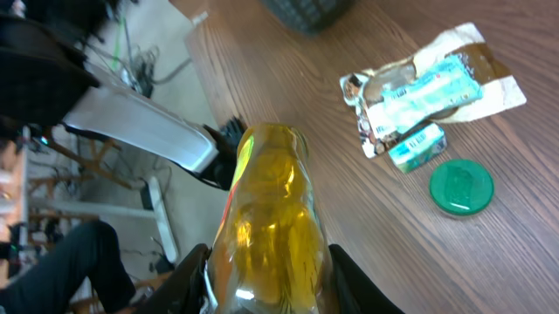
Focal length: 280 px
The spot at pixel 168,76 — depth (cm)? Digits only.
226.7
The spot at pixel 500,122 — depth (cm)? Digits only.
39.2
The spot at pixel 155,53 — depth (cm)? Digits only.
248.2
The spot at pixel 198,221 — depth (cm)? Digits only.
173.4
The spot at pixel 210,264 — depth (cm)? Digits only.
8.4
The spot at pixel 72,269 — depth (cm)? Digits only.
105.1
